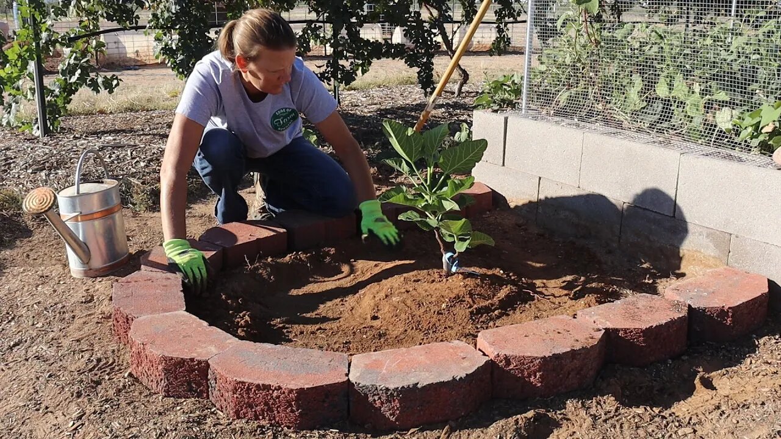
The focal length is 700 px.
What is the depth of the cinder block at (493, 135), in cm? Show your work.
Opposite edges: (490, 111), (486, 162)
Physical size: about 28.5 cm
Size in pixels = sqrt((490 - 486)^2 + (162 - 111)^2) = 51 px
Depth = focal length * physical size / size in pixels = 700 * 28.5 / 51 = 391.2 cm
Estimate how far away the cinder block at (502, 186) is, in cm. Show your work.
Opposite edges: (472, 173), (538, 189)
Physical size: about 38.1 cm
Size in pixels = sqrt((538 - 472)^2 + (189 - 173)^2) = 68 px
Depth = focal length * physical size / size in pixels = 700 * 38.1 / 68 = 392.2 cm
